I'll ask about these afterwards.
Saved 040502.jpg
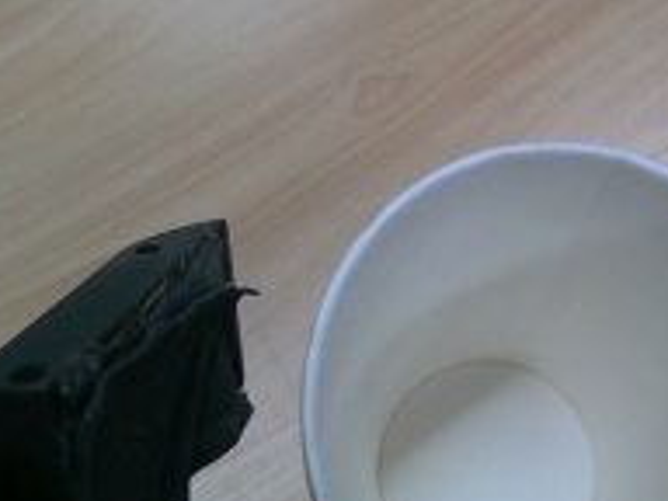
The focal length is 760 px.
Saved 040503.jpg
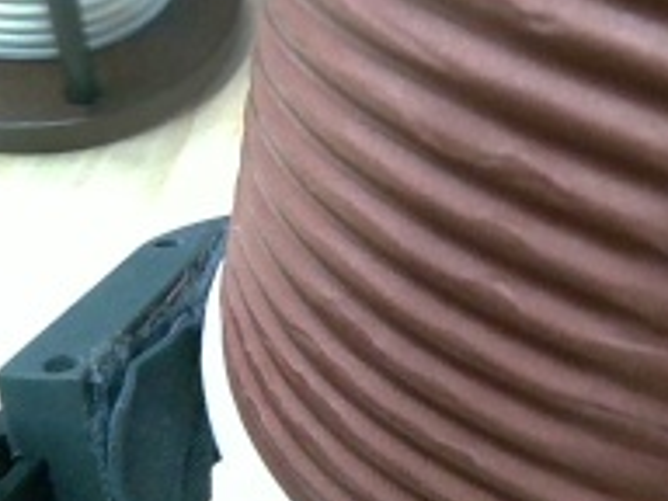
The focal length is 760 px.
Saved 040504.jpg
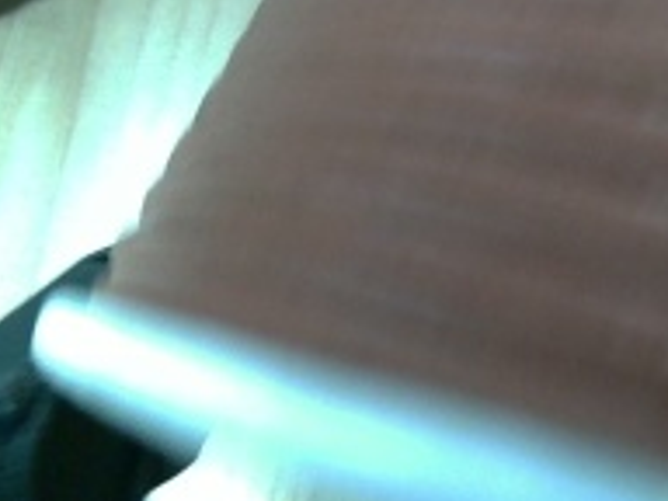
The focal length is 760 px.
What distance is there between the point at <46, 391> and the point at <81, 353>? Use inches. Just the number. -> 0.2
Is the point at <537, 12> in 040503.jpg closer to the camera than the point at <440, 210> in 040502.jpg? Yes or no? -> yes
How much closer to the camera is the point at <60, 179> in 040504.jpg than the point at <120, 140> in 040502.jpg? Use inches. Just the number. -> 2.0
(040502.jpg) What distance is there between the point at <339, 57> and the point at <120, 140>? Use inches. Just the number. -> 2.7
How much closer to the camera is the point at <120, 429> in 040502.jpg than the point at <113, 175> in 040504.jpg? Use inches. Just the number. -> 3.9
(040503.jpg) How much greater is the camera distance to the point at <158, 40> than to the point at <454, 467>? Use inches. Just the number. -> 6.2
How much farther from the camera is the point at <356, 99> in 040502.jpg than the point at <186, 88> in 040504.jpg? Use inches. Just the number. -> 1.9
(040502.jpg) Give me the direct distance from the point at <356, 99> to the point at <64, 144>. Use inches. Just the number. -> 3.2
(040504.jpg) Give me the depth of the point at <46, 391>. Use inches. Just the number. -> 2.9
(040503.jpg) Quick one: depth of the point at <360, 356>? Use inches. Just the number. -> 2.3
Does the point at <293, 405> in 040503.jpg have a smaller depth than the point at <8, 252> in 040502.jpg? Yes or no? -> yes
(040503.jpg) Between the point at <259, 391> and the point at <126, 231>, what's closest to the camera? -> point at <259, 391>
